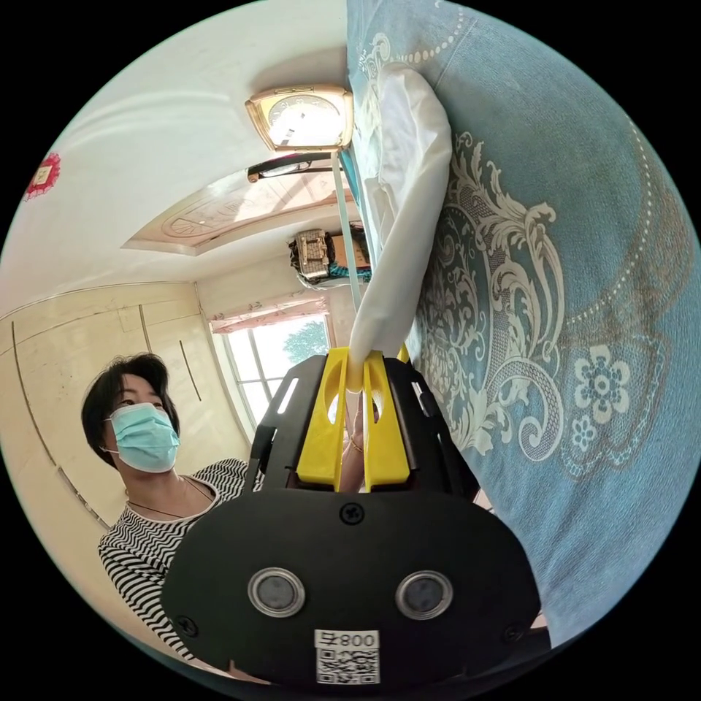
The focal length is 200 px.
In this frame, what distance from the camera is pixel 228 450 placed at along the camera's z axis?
9.995ft

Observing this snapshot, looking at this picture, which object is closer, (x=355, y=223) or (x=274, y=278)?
(x=355, y=223)

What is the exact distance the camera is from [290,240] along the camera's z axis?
201.6 cm

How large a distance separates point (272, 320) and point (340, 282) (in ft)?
3.884

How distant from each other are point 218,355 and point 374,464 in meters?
3.799

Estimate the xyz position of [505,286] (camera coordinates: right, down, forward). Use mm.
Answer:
(120, -55, 128)

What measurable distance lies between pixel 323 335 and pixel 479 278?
2981 millimetres

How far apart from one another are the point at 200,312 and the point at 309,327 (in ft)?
6.127

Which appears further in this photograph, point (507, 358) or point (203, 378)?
point (203, 378)

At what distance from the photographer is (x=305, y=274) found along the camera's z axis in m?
1.972

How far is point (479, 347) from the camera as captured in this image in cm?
17.8

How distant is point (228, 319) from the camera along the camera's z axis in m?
2.764

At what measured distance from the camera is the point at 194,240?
1.406 metres

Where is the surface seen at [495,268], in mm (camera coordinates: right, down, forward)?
(118, -73, 134)

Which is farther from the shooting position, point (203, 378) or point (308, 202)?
point (203, 378)

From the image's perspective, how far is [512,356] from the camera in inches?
5.19

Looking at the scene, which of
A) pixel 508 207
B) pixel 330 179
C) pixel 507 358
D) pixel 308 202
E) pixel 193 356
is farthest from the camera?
pixel 193 356

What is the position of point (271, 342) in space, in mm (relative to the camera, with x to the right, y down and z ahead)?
(-1319, -237, 3147)

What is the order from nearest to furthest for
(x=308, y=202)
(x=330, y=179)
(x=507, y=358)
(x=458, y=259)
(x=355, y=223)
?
(x=507, y=358) < (x=458, y=259) < (x=330, y=179) < (x=308, y=202) < (x=355, y=223)

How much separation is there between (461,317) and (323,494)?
0.216 metres

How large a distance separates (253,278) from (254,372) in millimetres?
1642

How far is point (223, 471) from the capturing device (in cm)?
37.3

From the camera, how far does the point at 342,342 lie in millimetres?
2939
